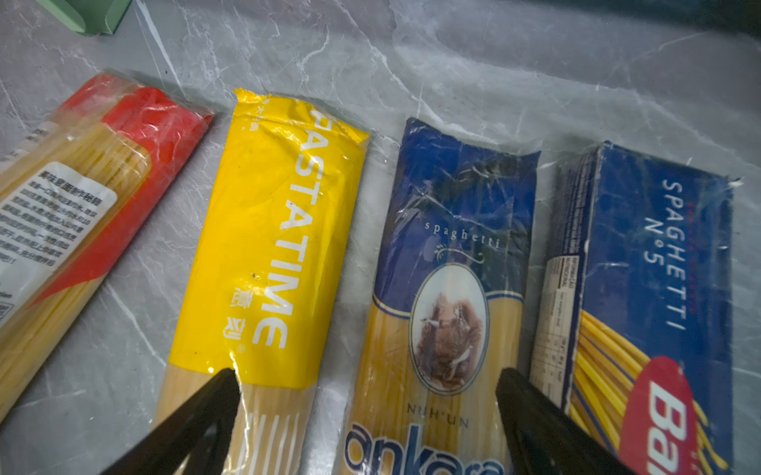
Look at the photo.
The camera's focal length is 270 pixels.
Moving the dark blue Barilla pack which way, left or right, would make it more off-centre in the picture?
right
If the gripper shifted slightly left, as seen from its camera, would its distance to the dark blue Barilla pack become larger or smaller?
larger
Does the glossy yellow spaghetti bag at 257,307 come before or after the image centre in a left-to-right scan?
before
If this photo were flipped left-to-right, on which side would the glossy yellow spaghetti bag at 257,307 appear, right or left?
right
